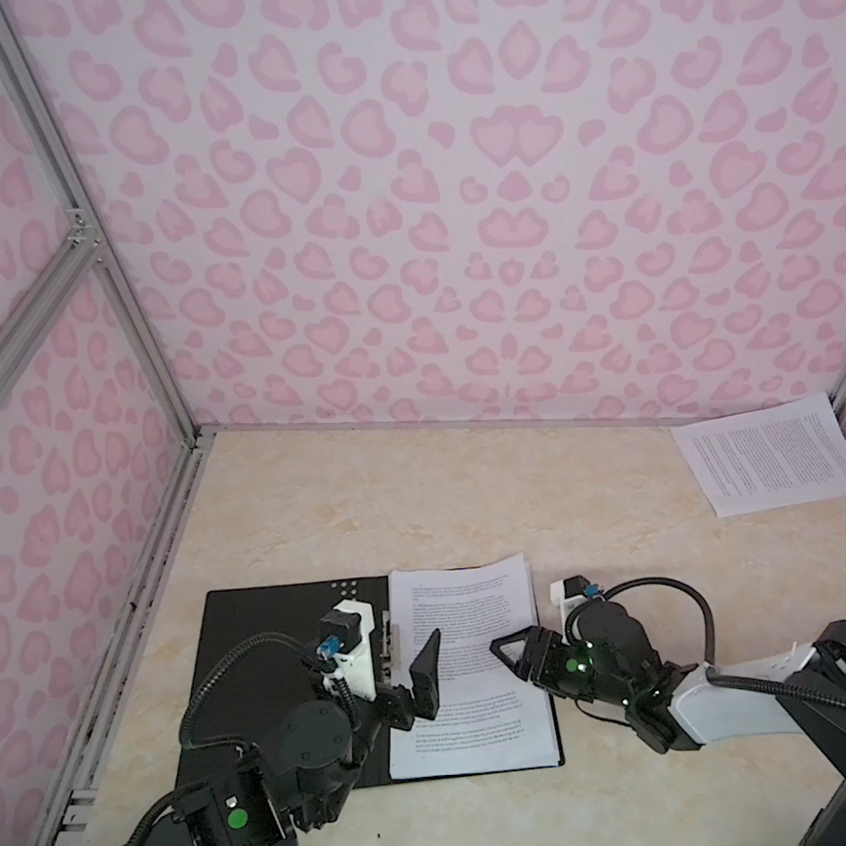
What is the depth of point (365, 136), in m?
0.893
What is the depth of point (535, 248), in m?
1.010
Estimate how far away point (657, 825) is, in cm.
80.7
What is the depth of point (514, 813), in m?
0.817
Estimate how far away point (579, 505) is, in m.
1.126
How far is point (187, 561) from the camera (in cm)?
106.0
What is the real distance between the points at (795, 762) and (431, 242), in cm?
86.8
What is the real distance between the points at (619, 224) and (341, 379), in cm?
52.9
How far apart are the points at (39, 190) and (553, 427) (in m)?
0.842
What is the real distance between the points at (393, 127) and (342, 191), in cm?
11.5
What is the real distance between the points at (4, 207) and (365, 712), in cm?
73.5
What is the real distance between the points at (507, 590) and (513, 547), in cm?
8.8
